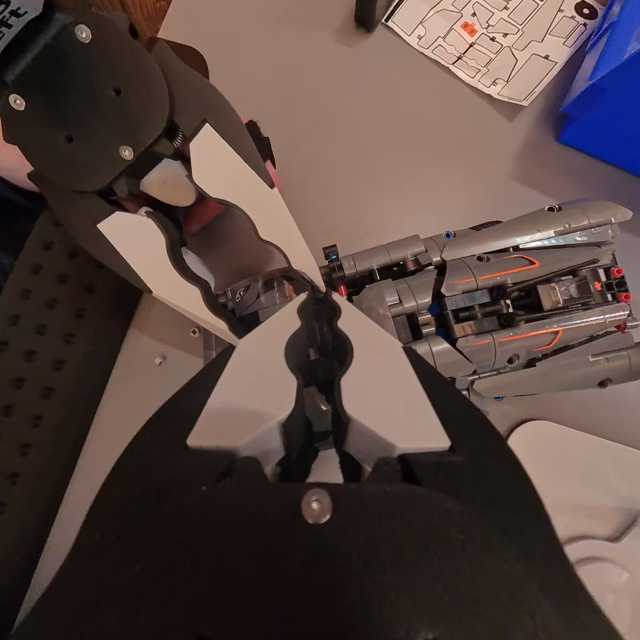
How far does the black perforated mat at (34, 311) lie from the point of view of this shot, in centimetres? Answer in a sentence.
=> In camera coordinates, the black perforated mat at (34, 311) has a depth of 21.1cm.
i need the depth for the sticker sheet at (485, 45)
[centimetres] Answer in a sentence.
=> The sticker sheet at (485, 45) lies at roughly 25.5cm from the camera.
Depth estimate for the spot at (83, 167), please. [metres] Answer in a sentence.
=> The camera is separated from the spot at (83, 167) by 0.123m.
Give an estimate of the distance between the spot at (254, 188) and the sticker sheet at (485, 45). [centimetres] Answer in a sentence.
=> Taking depth into account, the spot at (254, 188) and the sticker sheet at (485, 45) are 29.5cm apart.
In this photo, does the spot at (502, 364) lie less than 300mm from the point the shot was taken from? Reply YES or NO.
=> YES
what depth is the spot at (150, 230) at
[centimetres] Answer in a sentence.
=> The z-distance from the camera to the spot at (150, 230) is 13.8cm.
